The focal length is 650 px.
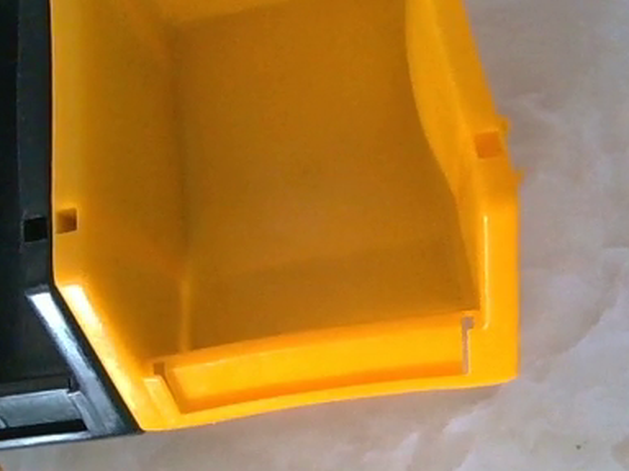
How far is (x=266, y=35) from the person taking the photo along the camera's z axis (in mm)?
269

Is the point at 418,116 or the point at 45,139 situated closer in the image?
the point at 45,139

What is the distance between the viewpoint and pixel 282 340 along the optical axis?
0.627 ft

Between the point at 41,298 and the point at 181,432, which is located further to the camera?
the point at 181,432

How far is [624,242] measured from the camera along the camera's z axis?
22.6 cm

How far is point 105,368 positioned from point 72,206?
0.049 m

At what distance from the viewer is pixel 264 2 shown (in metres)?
0.270

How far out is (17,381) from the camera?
0.665ft

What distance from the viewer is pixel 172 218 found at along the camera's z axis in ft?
0.788

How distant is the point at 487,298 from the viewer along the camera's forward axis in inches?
6.93

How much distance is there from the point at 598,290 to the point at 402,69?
0.111 metres

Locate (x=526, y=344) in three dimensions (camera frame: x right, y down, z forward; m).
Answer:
(0.074, 0.038, 0.222)

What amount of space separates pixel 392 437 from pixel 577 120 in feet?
0.445

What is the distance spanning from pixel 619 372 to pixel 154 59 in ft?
0.675

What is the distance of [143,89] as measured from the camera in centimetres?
23.9

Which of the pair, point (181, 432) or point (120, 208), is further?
point (181, 432)

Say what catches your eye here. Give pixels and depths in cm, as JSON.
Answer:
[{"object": "yellow container", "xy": [316, 148], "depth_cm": 25.2}]

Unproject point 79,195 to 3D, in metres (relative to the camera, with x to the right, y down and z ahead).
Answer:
(-0.065, -0.011, 0.179)
